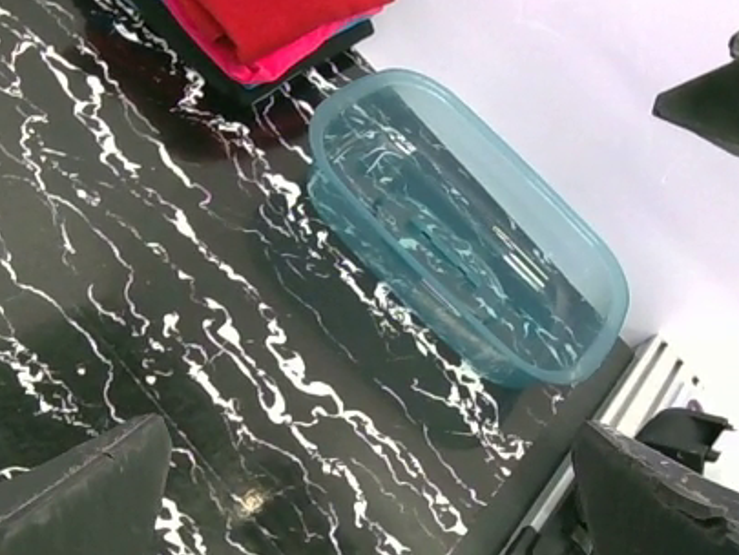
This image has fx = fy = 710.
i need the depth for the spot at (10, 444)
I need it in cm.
45.2
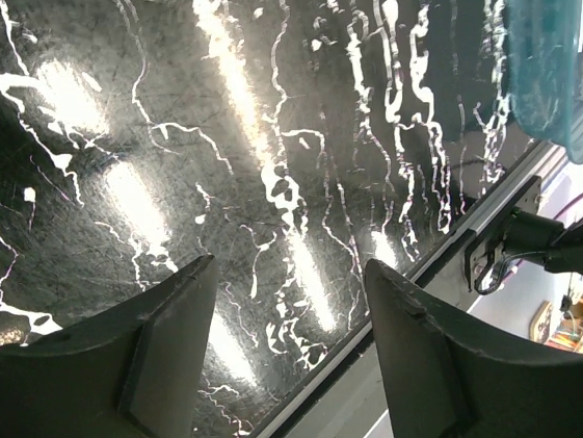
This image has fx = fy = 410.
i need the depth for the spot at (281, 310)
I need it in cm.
31.9
